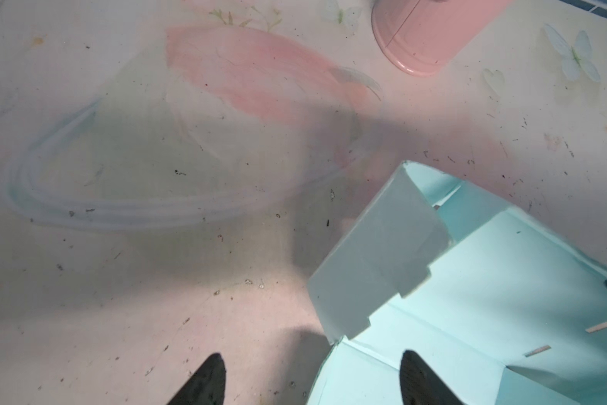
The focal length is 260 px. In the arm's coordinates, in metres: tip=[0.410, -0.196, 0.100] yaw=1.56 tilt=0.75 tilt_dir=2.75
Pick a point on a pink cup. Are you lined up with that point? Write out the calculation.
Pink cup: at (440, 0)
Where the gripper would land if it went straight down: (264, 323)
Offset right in the picture ≈ 0.118 m
Offset up in the picture ≈ 0.223 m
Picture right, in the arm's axes = (cos(yaw), sin(yaw)) = (cos(1.56), sin(1.56)) = (0.011, 1.000)
Picture up, in the arm's axes = (-sin(yaw), cos(yaw)) = (-1.000, 0.011)
Move = offset right × picture right + offset up × picture up = 0.118 × (0.011, 1.000) + 0.223 × (-1.000, 0.011) = (-0.222, 0.120) m
New position = tip + move = (0.410, -0.196) + (-0.222, 0.120) = (0.188, -0.076) m
Length of the move = √((-0.222)² + 0.120²) = 0.252 m
Lined up (within 0.02 m)? 0.252 ≥ 0.02, so no
